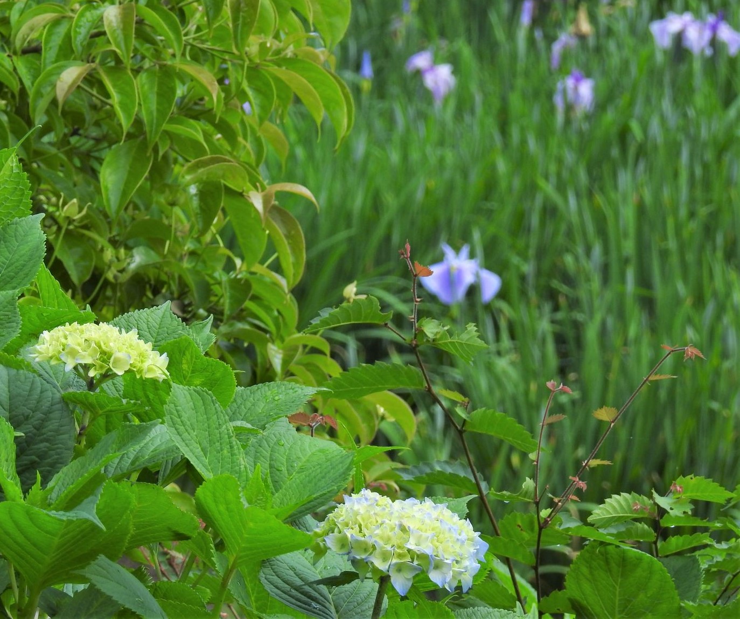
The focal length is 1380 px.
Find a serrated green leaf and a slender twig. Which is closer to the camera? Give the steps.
Serrated green leaf: at (244, 523), depth ≈ 115.2 cm
Slender twig: at (447, 412), depth ≈ 152.7 cm
Comparison: 115.2 < 152.7
Closer: serrated green leaf
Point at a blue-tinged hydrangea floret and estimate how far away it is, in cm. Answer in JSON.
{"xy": [405, 540], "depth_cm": 120.4}
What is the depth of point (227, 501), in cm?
115.5
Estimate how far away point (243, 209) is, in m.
1.965
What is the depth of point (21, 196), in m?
1.398
